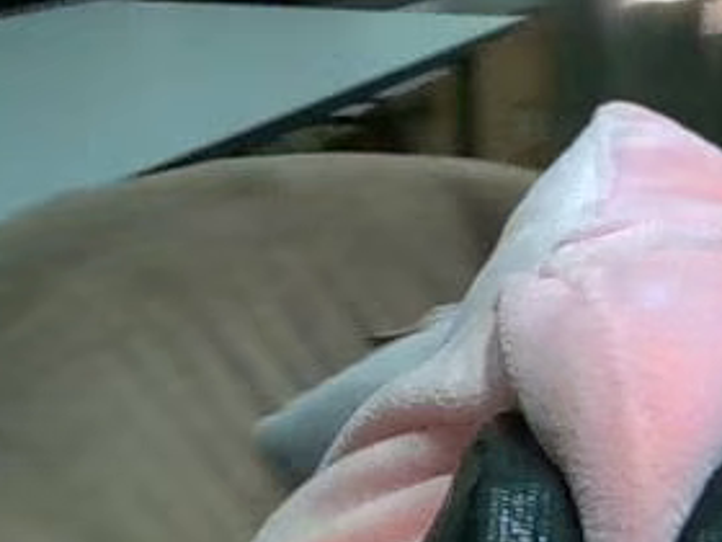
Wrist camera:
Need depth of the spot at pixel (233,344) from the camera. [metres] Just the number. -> 0.618
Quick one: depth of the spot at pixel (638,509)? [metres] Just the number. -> 0.069
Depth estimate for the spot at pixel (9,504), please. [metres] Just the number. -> 0.455
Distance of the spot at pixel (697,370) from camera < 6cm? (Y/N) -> N.
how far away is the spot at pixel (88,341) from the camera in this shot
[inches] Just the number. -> 21.8
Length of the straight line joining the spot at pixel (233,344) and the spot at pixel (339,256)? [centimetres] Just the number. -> 12.9
